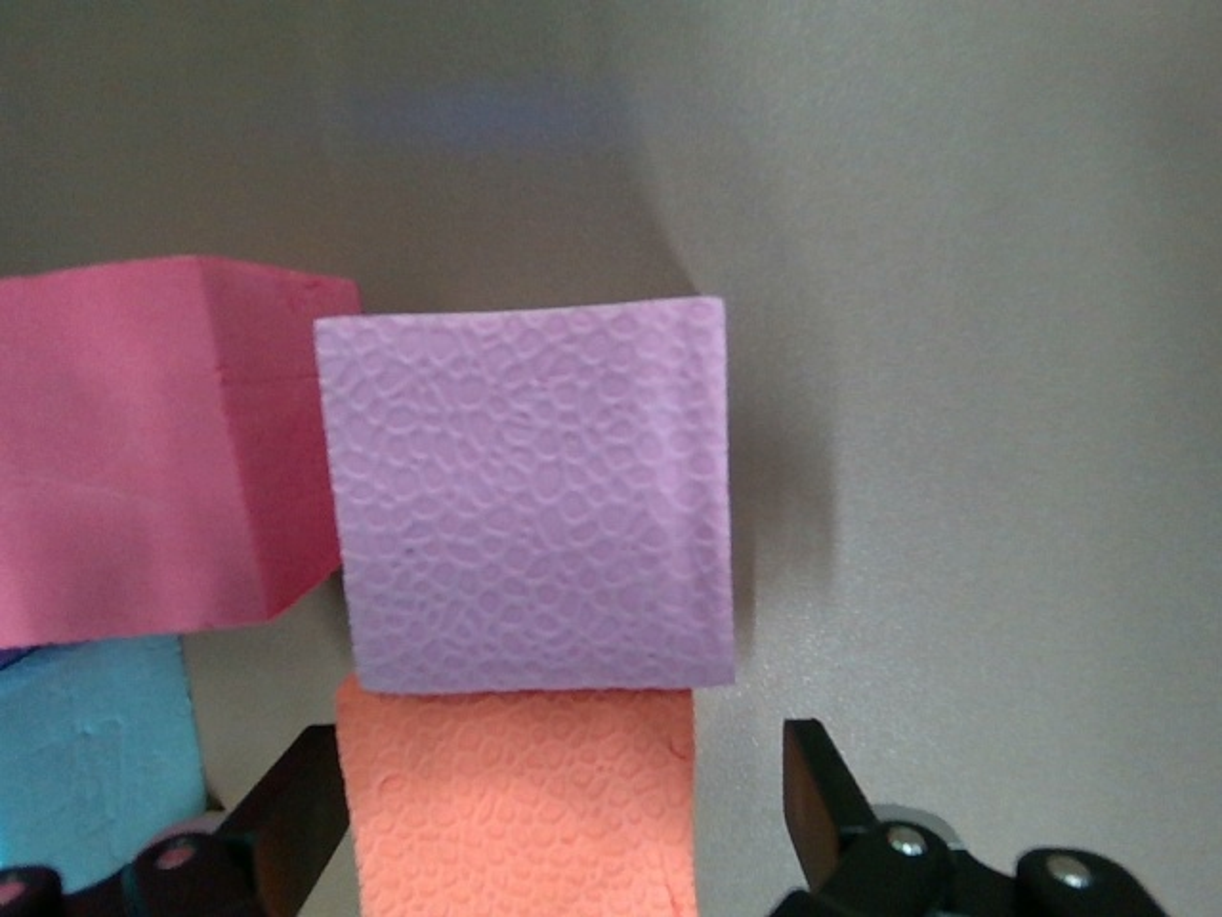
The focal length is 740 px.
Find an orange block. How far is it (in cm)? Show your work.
Location: (518, 801)
Edges: (348, 795), (692, 795)
Size in the image = 692 - 348 = 344 px
Actual size: about 5.5 cm
Depth = focal length * actual size / size in the image = 740 * 5.5 / 344 = 11.8 cm
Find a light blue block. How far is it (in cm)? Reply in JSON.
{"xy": [84, 747], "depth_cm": 15.2}
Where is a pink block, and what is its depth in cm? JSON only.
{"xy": [153, 449], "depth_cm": 11.2}
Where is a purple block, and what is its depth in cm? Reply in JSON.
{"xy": [526, 495], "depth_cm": 10.7}
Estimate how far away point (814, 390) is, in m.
0.17
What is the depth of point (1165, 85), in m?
0.15
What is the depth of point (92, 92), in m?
0.16
